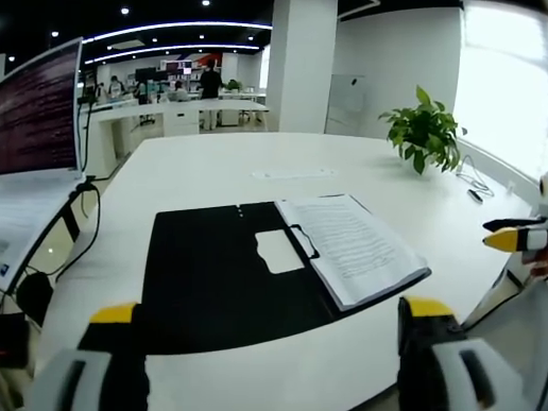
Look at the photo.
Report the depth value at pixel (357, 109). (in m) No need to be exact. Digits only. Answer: 3.01
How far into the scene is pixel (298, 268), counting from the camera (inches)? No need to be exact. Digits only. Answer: 14
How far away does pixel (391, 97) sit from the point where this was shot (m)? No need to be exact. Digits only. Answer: 2.48
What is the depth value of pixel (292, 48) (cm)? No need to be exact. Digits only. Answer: 233
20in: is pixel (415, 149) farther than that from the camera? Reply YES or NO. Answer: YES
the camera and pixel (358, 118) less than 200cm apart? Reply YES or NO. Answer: NO
